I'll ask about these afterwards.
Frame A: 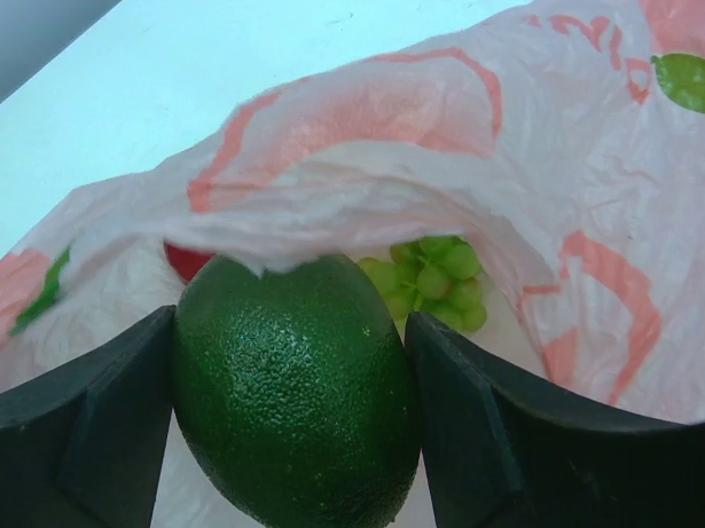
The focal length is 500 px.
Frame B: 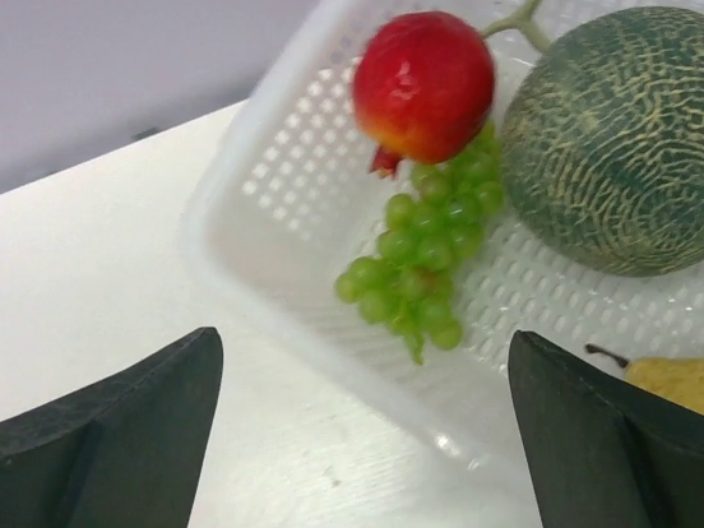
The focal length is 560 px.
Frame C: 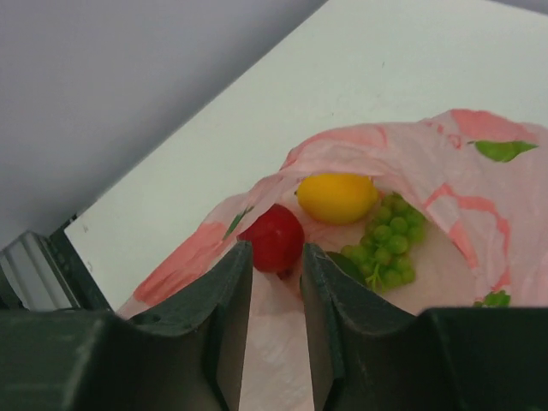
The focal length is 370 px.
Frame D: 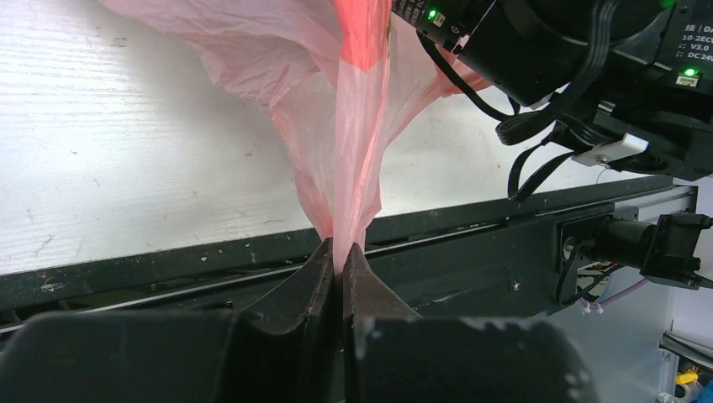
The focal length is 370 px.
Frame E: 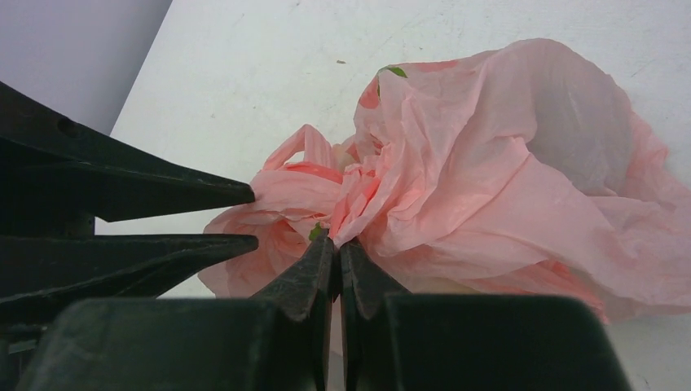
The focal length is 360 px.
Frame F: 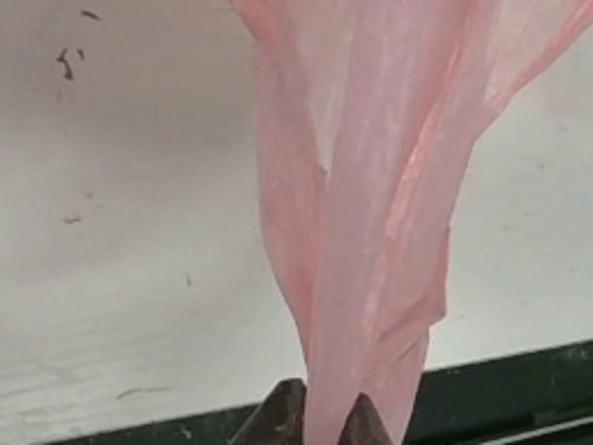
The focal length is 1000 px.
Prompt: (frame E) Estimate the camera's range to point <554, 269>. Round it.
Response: Looks like 15 cm.

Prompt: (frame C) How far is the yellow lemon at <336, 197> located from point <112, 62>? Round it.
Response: It's about 38 cm.

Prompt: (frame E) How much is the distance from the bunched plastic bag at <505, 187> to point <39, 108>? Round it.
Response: Around 17 cm.

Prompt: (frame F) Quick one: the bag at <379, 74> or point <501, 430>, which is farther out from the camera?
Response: That would be point <501, 430>.

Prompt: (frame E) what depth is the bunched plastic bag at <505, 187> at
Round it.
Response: About 13 cm.

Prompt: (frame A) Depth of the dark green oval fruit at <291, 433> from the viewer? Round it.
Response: Close to 11 cm.

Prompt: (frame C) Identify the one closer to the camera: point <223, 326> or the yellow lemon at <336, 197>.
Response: Looks like point <223, 326>.

